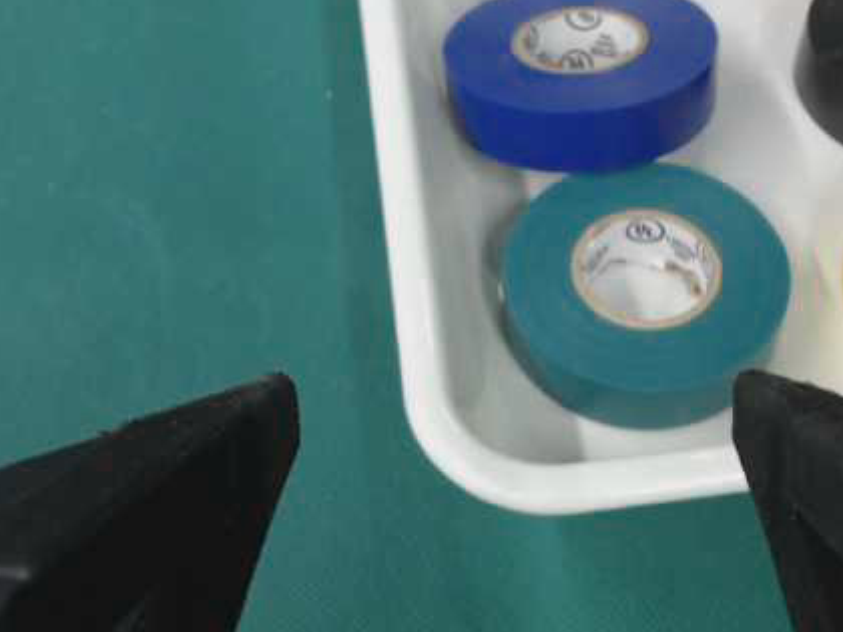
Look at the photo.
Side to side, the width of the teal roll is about 70 mm.
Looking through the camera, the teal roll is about 342 mm away.
